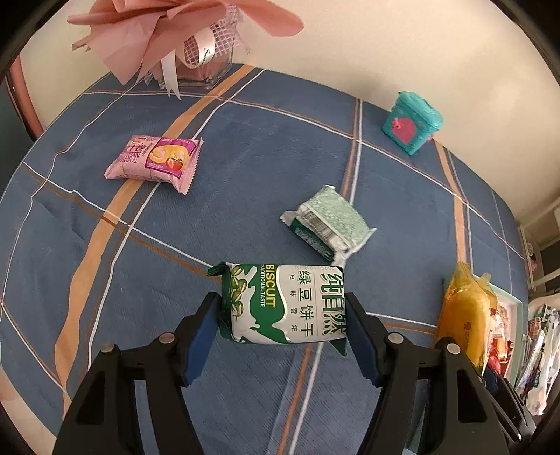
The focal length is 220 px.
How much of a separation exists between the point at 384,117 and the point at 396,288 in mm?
325

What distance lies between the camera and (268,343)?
0.10 metres

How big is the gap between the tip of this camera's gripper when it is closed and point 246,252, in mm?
67

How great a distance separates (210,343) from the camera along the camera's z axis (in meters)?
0.09

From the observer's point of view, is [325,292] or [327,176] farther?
[327,176]

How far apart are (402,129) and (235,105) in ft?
0.87

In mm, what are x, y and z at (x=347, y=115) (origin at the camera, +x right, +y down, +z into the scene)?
(112, -204, 297)

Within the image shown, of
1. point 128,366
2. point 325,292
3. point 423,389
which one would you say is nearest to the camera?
point 128,366

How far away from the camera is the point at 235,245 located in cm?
18.7

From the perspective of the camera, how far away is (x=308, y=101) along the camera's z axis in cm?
29.5

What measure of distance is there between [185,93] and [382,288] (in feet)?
1.28

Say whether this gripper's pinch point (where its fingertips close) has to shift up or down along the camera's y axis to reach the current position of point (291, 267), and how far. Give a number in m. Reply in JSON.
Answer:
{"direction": "up", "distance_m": 0.021}

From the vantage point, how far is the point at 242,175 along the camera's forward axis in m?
0.21

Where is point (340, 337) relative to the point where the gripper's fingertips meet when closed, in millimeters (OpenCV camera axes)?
(32, 15, -31)

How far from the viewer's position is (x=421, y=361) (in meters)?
0.06

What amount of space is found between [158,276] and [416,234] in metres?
0.28

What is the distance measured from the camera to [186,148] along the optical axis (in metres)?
0.18

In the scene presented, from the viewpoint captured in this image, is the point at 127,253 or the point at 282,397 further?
the point at 127,253

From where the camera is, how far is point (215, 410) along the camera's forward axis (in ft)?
0.42

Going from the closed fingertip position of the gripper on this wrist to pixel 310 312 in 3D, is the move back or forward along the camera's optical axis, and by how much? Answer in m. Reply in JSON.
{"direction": "back", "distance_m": 0.029}

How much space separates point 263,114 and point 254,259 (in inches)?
8.02

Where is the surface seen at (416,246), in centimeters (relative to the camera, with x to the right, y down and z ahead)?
(16.6, 0.7, 22.2)

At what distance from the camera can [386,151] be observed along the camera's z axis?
0.28m

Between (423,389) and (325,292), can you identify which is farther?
(423,389)

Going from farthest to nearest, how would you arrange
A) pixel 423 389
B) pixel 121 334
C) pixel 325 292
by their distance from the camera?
pixel 423 389 → pixel 121 334 → pixel 325 292

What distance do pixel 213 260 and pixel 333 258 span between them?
102mm

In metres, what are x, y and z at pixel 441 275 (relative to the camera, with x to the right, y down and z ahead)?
(0.207, 0.045, 0.214)
